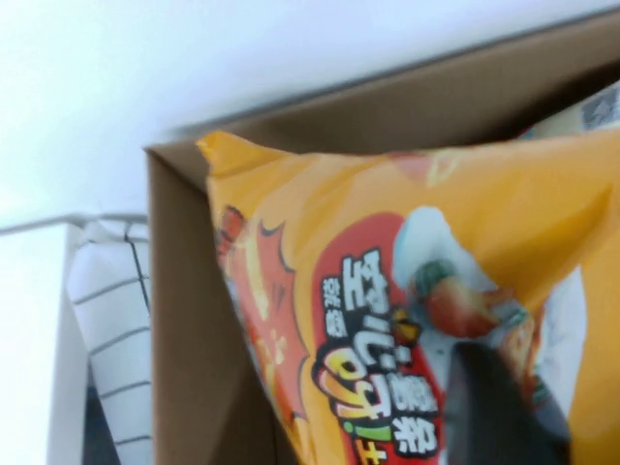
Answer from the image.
**Point to any box wall, then give the depth in centimetres.**
(193, 368), 30 centimetres

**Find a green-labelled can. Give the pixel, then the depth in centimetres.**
not in view

**What depth does the camera see the point at (212, 274) at (centimetres)? A rough figure will do.**
34

